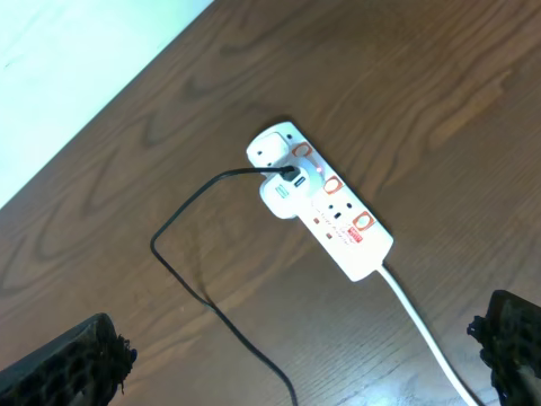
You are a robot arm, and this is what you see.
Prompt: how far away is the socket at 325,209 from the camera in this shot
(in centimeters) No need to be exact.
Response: It's roughly 42 centimeters from the lens.

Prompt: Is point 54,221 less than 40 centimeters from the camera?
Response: No.

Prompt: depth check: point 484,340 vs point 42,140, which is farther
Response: It's point 42,140.

